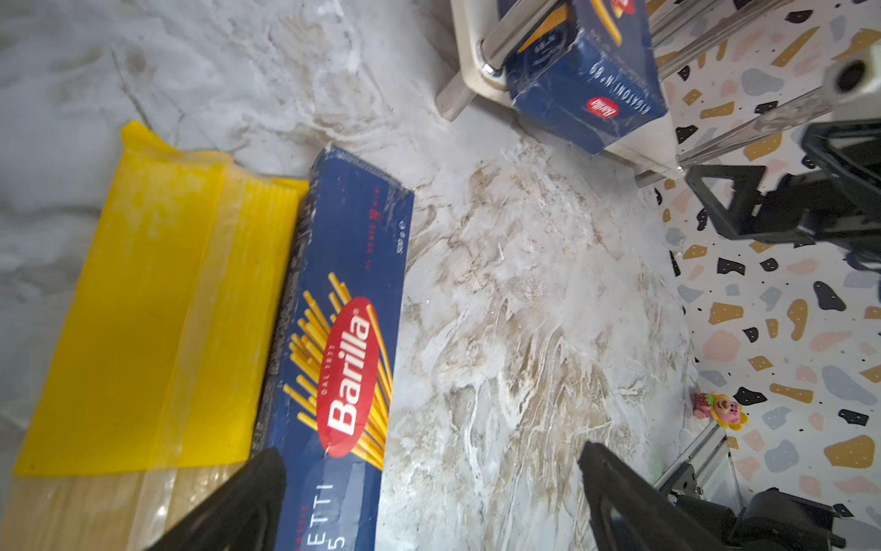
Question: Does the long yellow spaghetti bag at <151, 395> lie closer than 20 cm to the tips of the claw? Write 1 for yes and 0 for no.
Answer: 1

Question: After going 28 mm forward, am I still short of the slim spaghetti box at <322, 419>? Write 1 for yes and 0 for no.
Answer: 1

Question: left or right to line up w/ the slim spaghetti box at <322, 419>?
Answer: Left, as far as I can tell.

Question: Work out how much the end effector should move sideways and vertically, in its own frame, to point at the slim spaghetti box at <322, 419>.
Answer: You'd move 6.2 cm left and 5.0 cm down.

